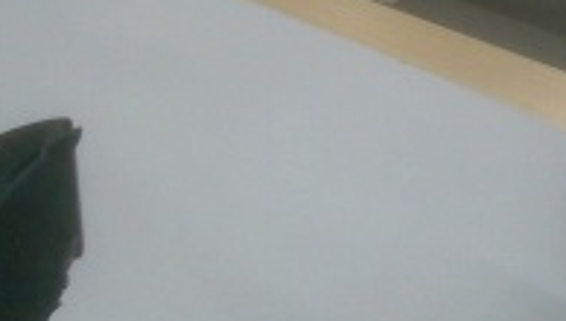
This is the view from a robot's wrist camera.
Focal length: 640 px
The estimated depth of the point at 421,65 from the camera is 18.1 inches.
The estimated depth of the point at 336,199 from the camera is 12.8 inches.
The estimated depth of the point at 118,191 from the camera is 12.8 inches.
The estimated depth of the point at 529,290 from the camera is 11.2 inches.
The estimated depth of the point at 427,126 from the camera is 14.6 inches.
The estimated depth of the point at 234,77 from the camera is 15.9 inches.
